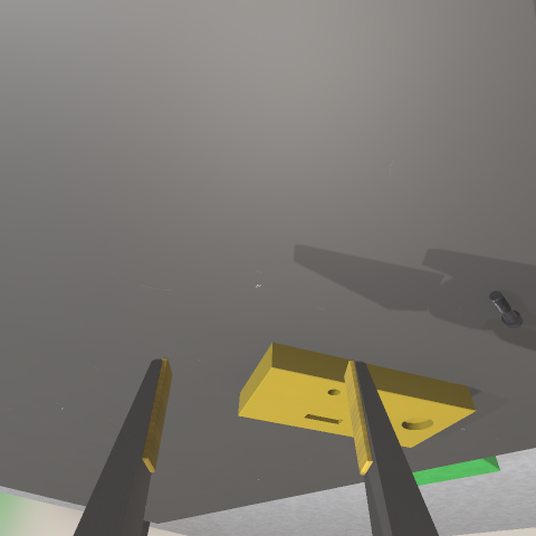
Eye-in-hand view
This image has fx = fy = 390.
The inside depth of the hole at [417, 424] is 0.5 centimeters.
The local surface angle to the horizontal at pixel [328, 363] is 90 deg.
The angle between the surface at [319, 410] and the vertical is 84 deg.
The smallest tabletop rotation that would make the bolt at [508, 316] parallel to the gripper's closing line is 48 deg.
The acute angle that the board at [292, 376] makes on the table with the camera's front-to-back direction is 73 deg.
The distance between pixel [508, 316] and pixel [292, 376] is 12.5 centimeters.
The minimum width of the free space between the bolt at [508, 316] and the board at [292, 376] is 7.3 centimeters.
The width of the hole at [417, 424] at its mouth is 2.2 centimeters.
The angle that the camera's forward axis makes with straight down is 46 deg.
